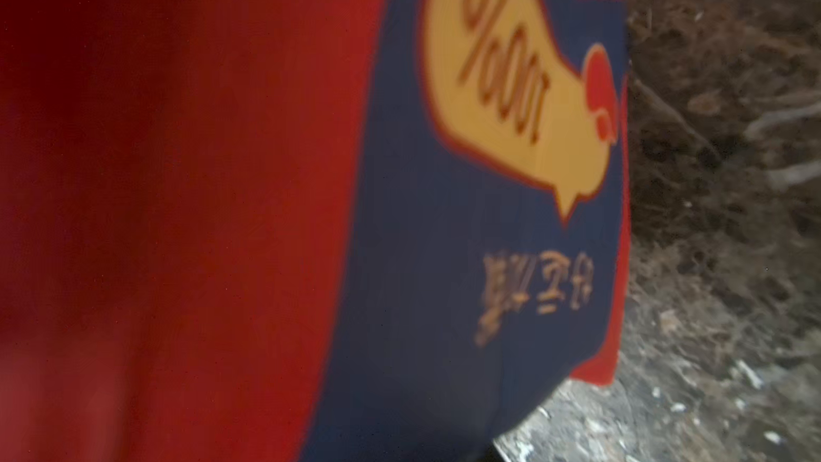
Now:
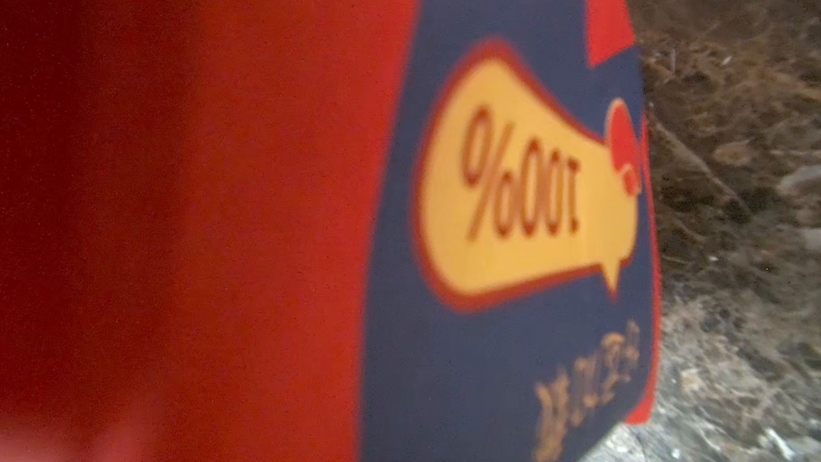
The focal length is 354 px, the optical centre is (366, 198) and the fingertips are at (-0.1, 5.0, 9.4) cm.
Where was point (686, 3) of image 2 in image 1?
out of view
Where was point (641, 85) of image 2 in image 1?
[623, 41]
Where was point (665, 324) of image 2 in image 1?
[645, 269]
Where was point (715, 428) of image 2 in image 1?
[692, 365]
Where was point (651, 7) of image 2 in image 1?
out of view
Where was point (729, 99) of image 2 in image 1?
[701, 53]
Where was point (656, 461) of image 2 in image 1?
[638, 401]
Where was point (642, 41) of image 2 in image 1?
out of view
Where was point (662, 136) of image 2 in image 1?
[640, 91]
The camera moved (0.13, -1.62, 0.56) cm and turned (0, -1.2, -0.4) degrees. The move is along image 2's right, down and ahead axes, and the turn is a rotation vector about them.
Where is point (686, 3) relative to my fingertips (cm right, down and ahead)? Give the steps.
Same point in image 1: out of view, so can't triangulate
Depth by eye ≈ 11.7 cm
Right of the camera ≈ 10.6 cm
Down from the camera ≈ -6.0 cm
Offset = (right, down, depth) − fingertips = (10.6, -6.0, 11.7) − (-0.1, 5.0, 9.4) = (10.7, -11.0, 2.3) cm
Is that point where the fingertips would close? no
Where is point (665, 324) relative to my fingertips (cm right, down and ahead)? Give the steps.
Same point in image 1: (645, 269)
Lens distortion: small
Without the rotation = (645, 269) rotated by (0, 1.2, 0.4) degrees = (657, 272)
Parallax in y = 272 − 324 = -52 px
Pixels from centre = 272 − 198 = 74 px
Depth = (focal length × move down − pixels from centre × move ahead) / parallax = (354 × (-1.62) − 74 × 0.56) / (-52) = (-573.48 − 41.44) / (-52) = -614.92 / (-52) = 11.8 cm
Right of the camera ≈ 10.0 cm
Down from the camera ≈ 3.9 cm
Offset = (right, down, depth) − fingertips = (10.0, 3.9, 11.8) − (-0.1, 5.0, 9.4) = (10.1, -1.1, 2.4) cm
Is that point where the fingertips would close? no
